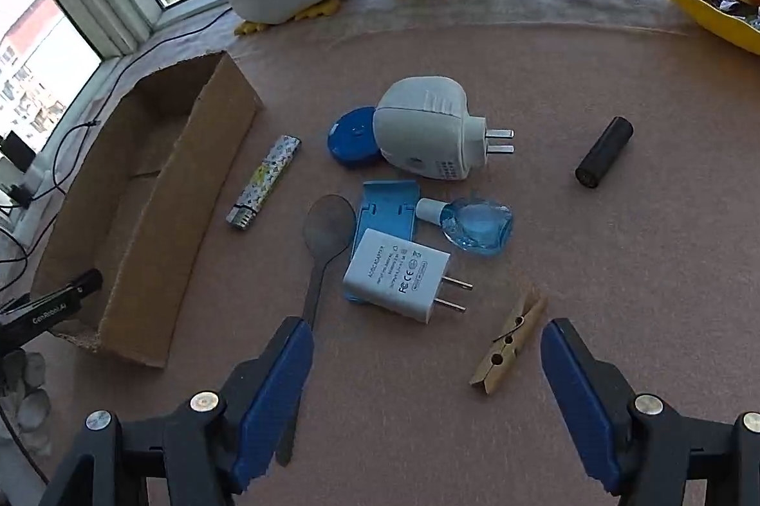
A gripper closing on the bottle needs an opening of about 3 cm.
The distance between the camera and the bottle comes out to 21 cm.
Looking through the camera, the patterned lighter is about 27 cm away.
The distance between the lens and the cardboard box is 33 cm.
The white plug adapter at <392, 272> sits 19 cm from the camera.
As the crow flies, the cardboard box at <128, 180> to the blue round lid at <350, 139> is 27 cm.
The estimated depth of the blue round lid from the camera is 27 cm.
